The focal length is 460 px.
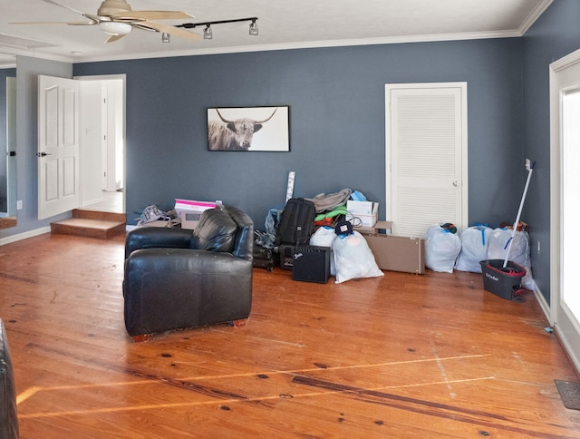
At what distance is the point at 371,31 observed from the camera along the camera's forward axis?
4922 millimetres

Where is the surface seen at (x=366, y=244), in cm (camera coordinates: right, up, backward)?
(81, -26, -481)

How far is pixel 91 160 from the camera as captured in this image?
7.39 meters

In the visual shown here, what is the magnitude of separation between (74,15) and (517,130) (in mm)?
4667

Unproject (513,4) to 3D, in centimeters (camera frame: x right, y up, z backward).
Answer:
(190, 183, -388)

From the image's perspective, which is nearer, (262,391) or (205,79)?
(262,391)

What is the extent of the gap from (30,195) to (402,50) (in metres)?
5.34

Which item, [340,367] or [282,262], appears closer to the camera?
[340,367]

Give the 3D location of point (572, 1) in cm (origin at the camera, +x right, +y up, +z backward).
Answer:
(184, 142, -297)

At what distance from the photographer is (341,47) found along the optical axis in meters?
5.45

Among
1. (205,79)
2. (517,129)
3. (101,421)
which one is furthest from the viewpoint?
(205,79)

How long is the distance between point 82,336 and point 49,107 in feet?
14.2

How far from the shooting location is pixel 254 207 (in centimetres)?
607

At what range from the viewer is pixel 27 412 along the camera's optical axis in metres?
2.29

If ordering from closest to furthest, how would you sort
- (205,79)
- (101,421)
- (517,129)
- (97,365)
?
1. (101,421)
2. (97,365)
3. (517,129)
4. (205,79)

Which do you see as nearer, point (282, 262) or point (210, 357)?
point (210, 357)

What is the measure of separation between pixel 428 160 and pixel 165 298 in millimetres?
3446

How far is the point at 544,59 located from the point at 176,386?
12.3ft

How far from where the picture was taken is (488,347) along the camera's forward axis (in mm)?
3098

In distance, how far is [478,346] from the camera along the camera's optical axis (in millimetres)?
3111

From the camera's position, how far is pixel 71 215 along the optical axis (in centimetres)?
721

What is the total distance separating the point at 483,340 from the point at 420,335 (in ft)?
1.41

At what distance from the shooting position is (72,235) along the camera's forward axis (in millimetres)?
6660
